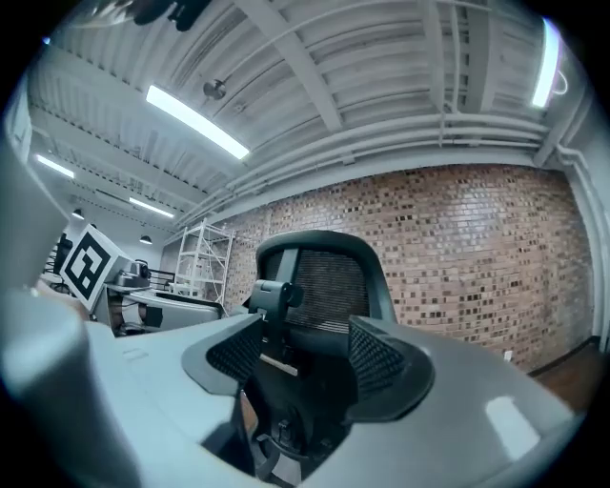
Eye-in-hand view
- measured depth of the point at x=206, y=180: 2.58 m
- the point at x=233, y=198 depth beyond the point at x=416, y=232: 1.32 m
- the point at x=194, y=156 camera range: 1.92 m
- estimated 3D distance, the point at x=295, y=205 to the point at x=194, y=156: 2.06 m
- the point at x=307, y=141 distance from lens: 1.75 m
- viewer distance to the point at x=272, y=176: 1.91 m
